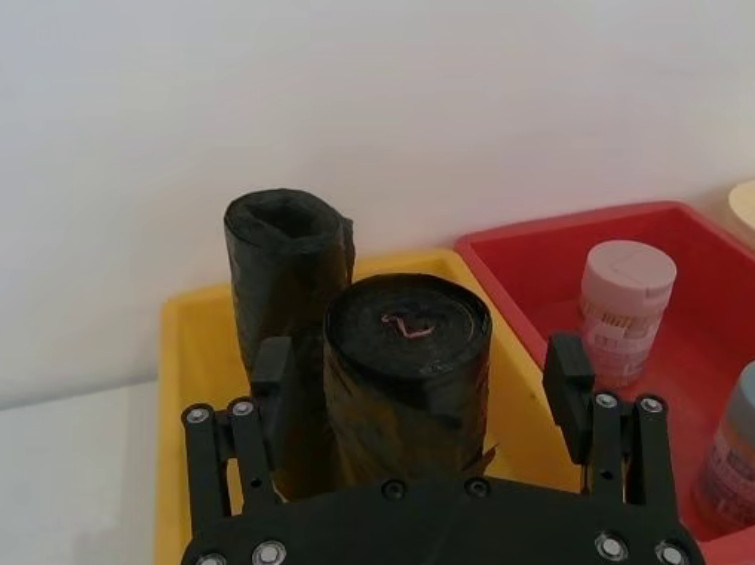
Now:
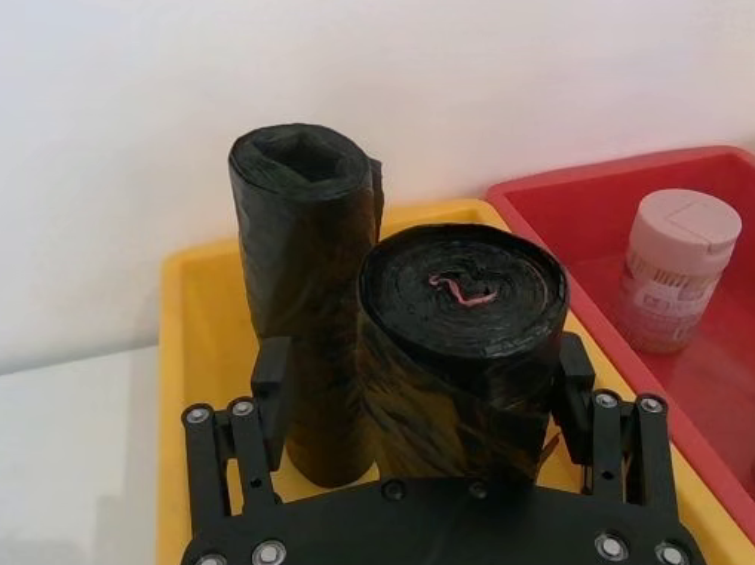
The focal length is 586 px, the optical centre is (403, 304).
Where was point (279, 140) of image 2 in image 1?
[267, 203]
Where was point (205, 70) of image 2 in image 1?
[204, 140]
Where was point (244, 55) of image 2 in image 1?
[238, 128]
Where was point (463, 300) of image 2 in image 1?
[407, 333]
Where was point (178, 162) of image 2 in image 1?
[178, 217]
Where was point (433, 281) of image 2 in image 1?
[385, 318]
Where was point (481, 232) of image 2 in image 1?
[426, 280]
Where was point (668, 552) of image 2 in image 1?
on the gripper
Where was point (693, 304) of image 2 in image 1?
[638, 342]
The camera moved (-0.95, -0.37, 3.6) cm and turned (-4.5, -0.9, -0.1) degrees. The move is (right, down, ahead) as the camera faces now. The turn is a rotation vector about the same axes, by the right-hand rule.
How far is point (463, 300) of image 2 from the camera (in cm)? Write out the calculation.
In image 1: (407, 333)
Lens distortion: small
Without the rotation = (407, 333) rotated by (4.5, 0.9, 0.1) degrees = (416, 287)
Disparity in x = 416 - 463 = -47 px
Pixels from centre = 416 - 403 = 13 px
Depth = (focal length * move right - pixels from centre * move ahead) / disparity = (586 * (-0.95) - 13 * 3.6) / (-47) = (-556.7 - 46.8) / (-47) = -603.5 / (-47) = 12.8 cm
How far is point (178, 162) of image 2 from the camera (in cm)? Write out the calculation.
In image 1: (178, 217)
Lens distortion: small
Without the rotation = (178, 217) rotated by (4.5, 0.9, 0.1) degrees = (185, 170)
Disparity in y = 170 - 162 = 8 px, too small to triangulate
Depth by eye: about 28.6 cm
